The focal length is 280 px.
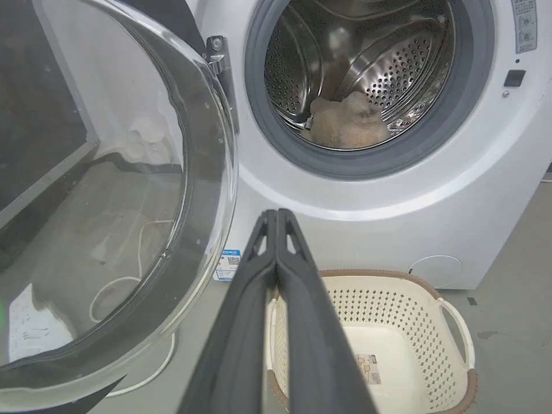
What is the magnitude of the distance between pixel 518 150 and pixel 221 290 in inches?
25.70

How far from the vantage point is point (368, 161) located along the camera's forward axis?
49.1cm

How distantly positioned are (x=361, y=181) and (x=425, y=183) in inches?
4.32

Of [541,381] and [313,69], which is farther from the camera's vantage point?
[313,69]

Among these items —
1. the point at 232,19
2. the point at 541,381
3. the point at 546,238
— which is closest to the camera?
the point at 232,19

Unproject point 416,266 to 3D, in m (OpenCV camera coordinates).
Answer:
(0.299, 0.127, 0.592)

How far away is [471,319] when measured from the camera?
601mm

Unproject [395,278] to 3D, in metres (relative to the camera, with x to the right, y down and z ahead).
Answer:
(0.226, 0.136, 0.530)

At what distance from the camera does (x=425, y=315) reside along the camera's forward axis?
1.681 feet

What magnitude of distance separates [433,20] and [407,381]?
733 millimetres

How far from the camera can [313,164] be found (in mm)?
490

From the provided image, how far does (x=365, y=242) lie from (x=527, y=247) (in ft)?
1.772

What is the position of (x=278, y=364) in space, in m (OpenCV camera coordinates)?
(0.003, 0.245, 0.438)

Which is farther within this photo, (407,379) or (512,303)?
(512,303)

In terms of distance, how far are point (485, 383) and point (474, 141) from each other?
0.445 m

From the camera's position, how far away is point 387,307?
572mm

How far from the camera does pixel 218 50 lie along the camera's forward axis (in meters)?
0.389

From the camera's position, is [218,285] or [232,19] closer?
[232,19]

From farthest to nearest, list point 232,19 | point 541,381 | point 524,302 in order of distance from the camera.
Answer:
point 524,302, point 541,381, point 232,19

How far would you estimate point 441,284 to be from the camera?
623 millimetres

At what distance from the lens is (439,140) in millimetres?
436

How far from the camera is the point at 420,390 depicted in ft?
1.613

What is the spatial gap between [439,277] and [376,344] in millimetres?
201
